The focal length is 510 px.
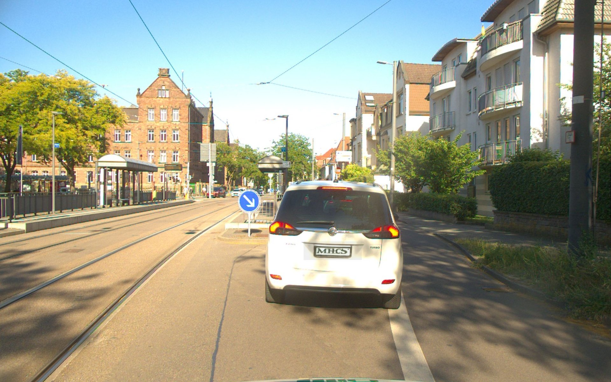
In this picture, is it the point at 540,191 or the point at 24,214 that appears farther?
the point at 24,214

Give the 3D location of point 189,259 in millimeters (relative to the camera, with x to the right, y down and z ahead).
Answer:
(-2614, 1479, 11142)

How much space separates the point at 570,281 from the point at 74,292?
24.5 ft

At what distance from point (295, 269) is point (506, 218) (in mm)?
14129

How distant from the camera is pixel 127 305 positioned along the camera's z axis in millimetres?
6819

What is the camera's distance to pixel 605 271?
7295mm

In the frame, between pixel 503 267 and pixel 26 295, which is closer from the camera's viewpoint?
pixel 26 295

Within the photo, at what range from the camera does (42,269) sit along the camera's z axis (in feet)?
32.3

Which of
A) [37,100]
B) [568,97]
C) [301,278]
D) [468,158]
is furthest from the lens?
[37,100]

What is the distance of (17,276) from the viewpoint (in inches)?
354

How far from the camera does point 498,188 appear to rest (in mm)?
18794

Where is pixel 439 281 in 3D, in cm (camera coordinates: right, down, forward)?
(230, 159, 915)

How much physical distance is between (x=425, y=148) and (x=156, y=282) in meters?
24.8

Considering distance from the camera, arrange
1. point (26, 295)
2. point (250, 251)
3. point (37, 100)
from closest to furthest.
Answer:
point (26, 295)
point (250, 251)
point (37, 100)

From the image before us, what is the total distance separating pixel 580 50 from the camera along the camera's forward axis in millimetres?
8747

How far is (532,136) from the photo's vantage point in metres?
24.9

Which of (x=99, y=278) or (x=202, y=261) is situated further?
(x=202, y=261)

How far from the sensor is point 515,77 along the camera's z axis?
26824 millimetres

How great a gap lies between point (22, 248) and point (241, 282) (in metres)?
8.03

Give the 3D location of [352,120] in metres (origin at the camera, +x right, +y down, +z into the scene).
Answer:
(6.12, -9.42, 75.46)

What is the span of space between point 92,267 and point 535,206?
13.1 m

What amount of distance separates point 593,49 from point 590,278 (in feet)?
12.2

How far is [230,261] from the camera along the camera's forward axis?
35.7 feet
